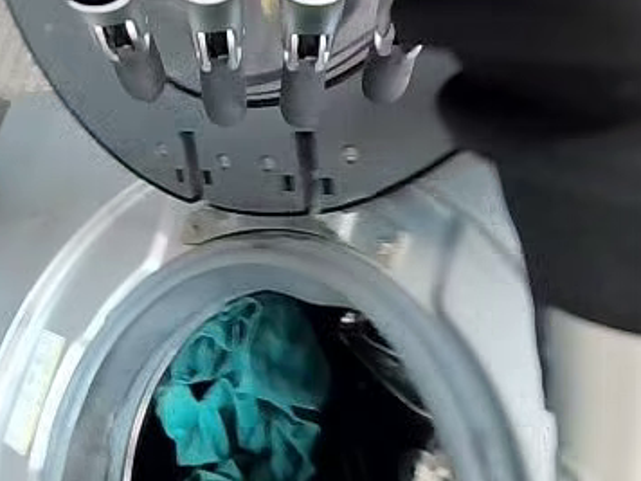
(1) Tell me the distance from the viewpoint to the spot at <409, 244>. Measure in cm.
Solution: 32.9 centimeters
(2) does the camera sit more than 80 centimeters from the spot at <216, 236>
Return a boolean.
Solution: false
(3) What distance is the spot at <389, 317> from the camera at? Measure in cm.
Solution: 32.7 centimeters
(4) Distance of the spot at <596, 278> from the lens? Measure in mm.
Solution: 74 millimeters
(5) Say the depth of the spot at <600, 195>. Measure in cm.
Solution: 6.6 centimeters
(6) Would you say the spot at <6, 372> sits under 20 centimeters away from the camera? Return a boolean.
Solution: false
